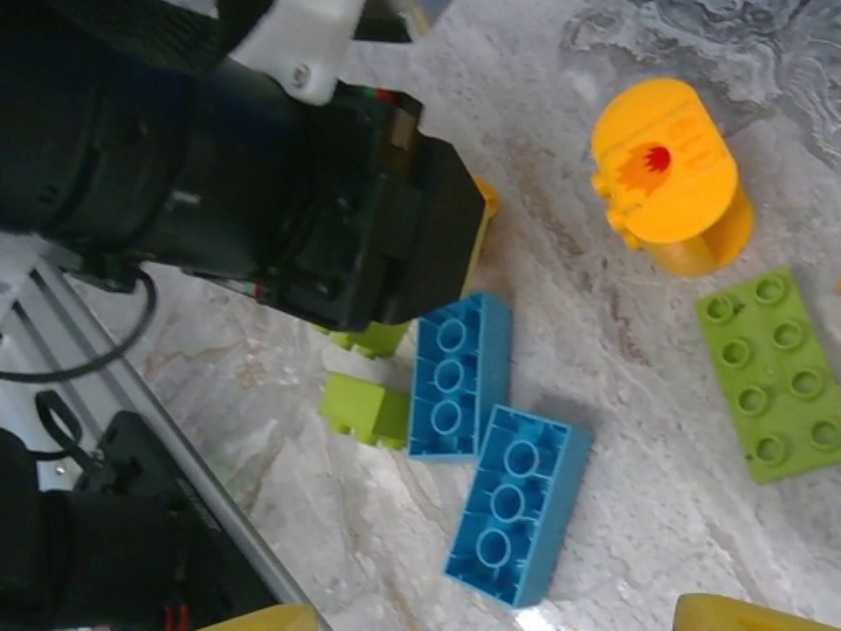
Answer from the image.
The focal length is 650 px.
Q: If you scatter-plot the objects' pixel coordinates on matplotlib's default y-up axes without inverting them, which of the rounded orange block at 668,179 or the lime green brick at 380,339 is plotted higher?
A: the lime green brick
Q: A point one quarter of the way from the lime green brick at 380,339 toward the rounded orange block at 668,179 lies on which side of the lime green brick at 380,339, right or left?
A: right
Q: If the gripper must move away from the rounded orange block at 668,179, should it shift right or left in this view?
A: left
